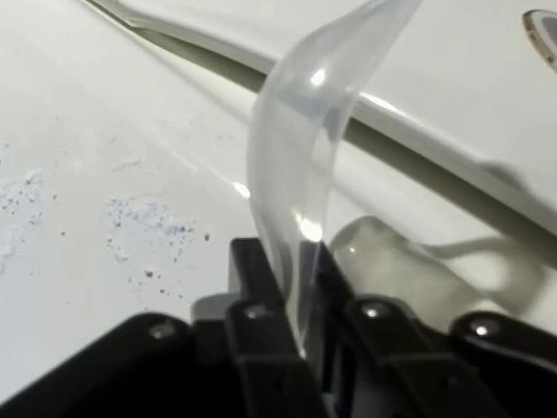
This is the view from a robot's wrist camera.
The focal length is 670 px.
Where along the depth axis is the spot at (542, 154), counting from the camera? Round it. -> Around 9in
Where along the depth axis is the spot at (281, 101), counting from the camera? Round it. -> Around 7in
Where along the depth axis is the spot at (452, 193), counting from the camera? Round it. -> Around 9in
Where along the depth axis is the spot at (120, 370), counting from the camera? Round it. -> Around 4in
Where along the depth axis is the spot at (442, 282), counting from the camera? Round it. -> Around 8in
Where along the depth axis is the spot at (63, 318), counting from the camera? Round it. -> Around 9in
